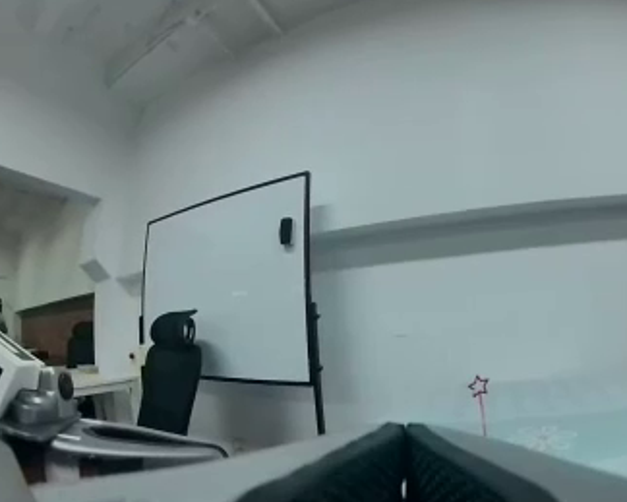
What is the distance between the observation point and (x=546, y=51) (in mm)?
992

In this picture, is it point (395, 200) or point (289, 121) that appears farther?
point (289, 121)

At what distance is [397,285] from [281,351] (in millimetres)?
586

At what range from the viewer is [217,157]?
1916 mm

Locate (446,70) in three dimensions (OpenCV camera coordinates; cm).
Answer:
(59.6, -91.8, 123.8)

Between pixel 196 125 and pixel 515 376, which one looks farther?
pixel 196 125

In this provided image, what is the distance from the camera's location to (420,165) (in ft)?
3.921

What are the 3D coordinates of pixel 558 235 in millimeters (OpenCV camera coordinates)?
(1015, -90, 949)

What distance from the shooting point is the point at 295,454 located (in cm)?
8.0

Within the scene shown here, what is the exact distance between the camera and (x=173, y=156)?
87.88 inches

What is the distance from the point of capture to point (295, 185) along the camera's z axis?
132.5cm

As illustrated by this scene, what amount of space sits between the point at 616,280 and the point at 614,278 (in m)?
0.013

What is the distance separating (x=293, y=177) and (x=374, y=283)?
2.012 ft

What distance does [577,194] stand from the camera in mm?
824

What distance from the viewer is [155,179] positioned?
2295 millimetres

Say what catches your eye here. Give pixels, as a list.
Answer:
- star stick (478,396)

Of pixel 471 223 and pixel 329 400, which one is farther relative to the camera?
pixel 329 400

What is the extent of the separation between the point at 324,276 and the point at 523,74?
55.05 inches
